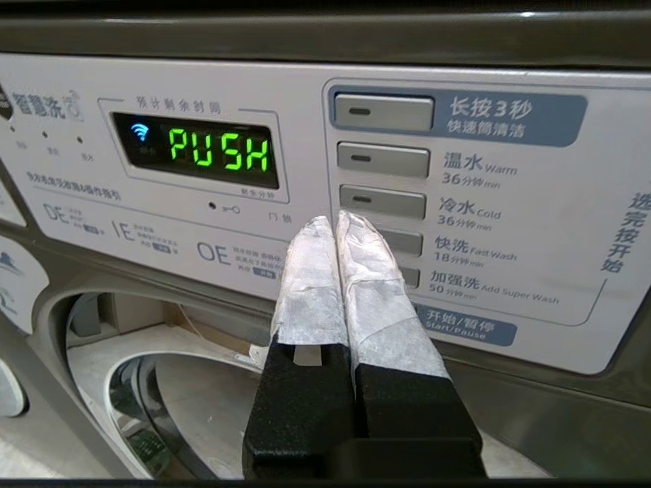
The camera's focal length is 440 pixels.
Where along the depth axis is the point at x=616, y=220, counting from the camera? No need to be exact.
13cm

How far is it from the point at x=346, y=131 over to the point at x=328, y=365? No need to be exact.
8cm

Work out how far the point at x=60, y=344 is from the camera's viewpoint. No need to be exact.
41cm

